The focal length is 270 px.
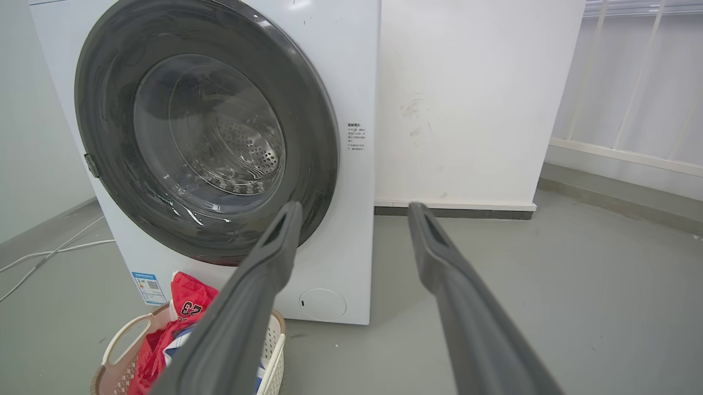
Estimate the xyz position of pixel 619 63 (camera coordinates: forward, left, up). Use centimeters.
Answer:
(115.7, -121.9, 58.7)

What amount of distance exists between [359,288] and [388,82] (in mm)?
724

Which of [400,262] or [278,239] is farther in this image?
[400,262]

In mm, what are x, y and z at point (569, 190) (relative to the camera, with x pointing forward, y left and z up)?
(1315, -1093, 17)

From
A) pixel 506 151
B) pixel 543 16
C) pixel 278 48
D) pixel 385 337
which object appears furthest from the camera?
pixel 506 151

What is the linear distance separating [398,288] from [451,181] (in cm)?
52.3

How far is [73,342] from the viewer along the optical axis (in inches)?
25.59

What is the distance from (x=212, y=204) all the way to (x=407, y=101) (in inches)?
29.45

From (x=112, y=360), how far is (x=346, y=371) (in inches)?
21.56

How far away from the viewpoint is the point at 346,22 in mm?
392

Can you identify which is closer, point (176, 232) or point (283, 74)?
point (283, 74)

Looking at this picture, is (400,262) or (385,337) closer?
(385,337)

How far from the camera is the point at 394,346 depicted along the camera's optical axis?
647 mm

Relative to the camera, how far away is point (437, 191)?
1.134 m

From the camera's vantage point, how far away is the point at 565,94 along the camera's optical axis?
1251 mm

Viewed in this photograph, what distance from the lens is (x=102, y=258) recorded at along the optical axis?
962 millimetres

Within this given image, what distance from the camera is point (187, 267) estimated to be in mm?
639

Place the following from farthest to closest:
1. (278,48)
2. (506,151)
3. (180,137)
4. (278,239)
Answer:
1. (506,151)
2. (180,137)
3. (278,48)
4. (278,239)

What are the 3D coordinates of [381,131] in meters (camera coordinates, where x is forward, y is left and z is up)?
(1.045, -0.125, 0.242)

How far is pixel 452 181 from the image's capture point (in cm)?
111.0

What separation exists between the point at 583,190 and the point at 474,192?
24.61 inches

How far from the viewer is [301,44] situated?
412mm

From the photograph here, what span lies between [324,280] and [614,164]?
1.605 meters
